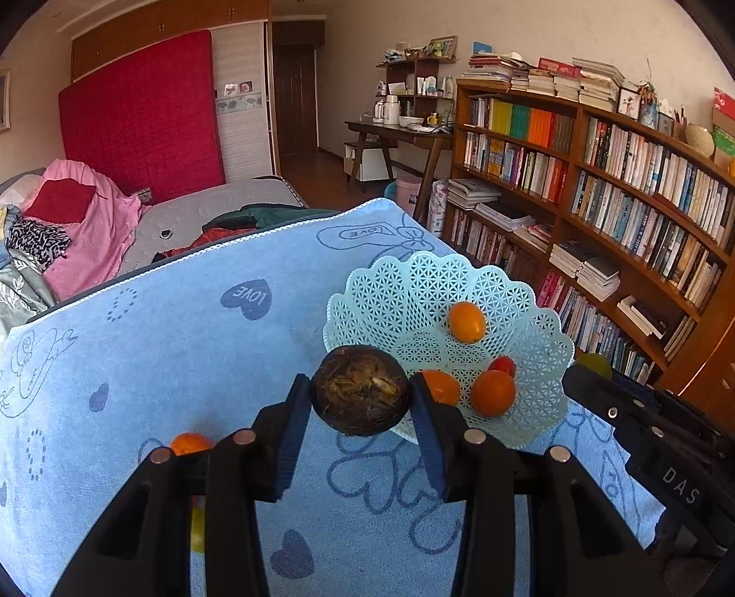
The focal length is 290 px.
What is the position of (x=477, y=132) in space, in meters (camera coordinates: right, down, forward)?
(0.642, -0.968, 1.423)

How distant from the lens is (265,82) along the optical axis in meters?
2.391

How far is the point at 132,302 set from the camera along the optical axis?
1.026 feet

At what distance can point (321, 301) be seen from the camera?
1.040 ft

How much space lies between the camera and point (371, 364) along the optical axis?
11.2cm

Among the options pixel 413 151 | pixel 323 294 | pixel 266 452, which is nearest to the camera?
pixel 266 452

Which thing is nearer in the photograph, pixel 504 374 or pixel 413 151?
pixel 504 374

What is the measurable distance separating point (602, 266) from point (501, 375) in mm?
1233

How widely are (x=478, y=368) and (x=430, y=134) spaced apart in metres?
1.633

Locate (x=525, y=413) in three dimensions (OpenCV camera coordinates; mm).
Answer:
(125, 89, 195)

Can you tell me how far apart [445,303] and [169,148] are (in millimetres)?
2984

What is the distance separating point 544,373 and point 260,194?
70.10 inches

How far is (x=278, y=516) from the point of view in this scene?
0.154 metres

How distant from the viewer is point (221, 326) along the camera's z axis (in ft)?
0.946

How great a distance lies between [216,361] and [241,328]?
0.047 metres

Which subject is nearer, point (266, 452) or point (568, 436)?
point (266, 452)

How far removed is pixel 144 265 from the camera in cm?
101.3

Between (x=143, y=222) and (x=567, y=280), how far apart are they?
2.402 metres

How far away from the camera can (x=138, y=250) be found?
112.9 centimetres

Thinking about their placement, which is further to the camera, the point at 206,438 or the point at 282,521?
the point at 206,438

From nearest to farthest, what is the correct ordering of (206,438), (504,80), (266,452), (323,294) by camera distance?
(266,452) → (206,438) → (323,294) → (504,80)

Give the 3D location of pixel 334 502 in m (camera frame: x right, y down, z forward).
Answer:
(-0.022, 0.141, 0.167)

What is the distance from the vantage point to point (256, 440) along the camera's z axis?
0.239 feet
